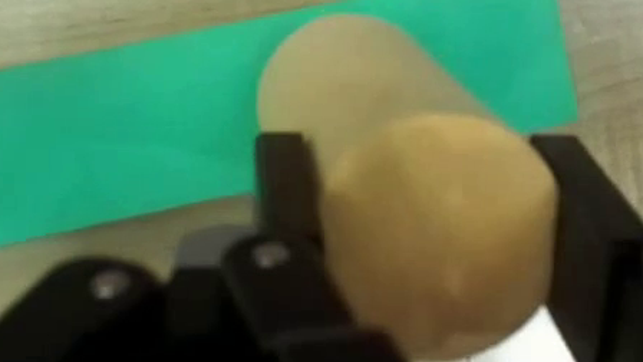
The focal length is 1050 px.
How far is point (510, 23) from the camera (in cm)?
22.9
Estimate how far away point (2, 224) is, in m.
0.222
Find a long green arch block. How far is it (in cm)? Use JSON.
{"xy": [50, 147], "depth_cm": 22.2}
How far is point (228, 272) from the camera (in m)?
0.122
